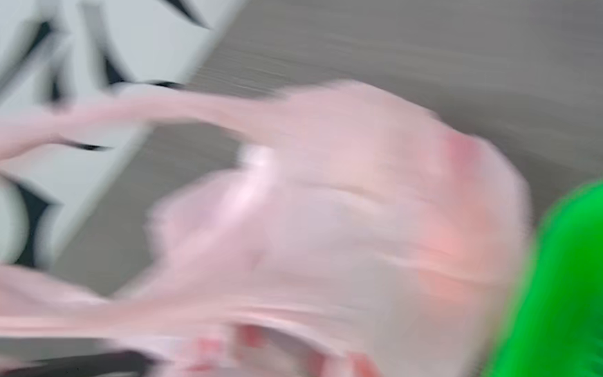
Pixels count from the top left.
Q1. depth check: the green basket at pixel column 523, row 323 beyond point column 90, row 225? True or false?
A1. False.

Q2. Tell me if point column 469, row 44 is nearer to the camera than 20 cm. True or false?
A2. False.

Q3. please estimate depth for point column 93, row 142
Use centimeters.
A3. 68.3

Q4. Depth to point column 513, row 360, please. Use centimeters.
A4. 25.0

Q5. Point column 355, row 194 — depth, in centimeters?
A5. 26.0

